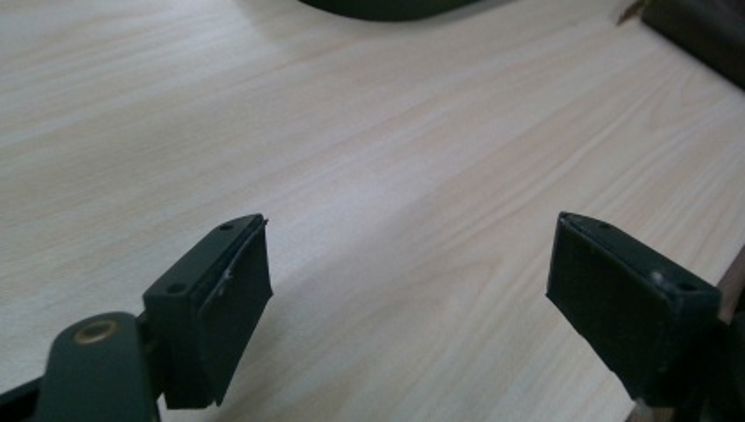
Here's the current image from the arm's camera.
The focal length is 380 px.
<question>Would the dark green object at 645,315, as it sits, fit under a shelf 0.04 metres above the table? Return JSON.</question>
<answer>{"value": false}</answer>
